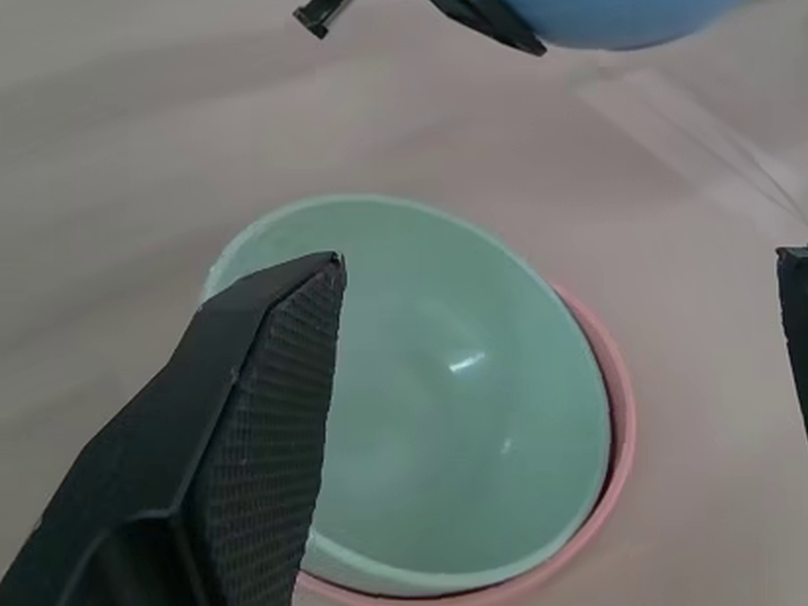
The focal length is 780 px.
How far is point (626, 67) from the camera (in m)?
0.50
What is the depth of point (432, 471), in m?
0.26
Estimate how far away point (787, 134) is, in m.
0.46
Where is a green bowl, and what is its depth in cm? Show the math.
Location: (446, 410)
Edge pixels: (364, 196), (508, 601)
Span in the image = sqrt((508 - 364)**2 + (601 - 196)**2) = 430 px
Actual span ~ 13.9 cm
Depth = focal length * actual span / span in the image = 780 * 13.9 / 430 = 25.2 cm
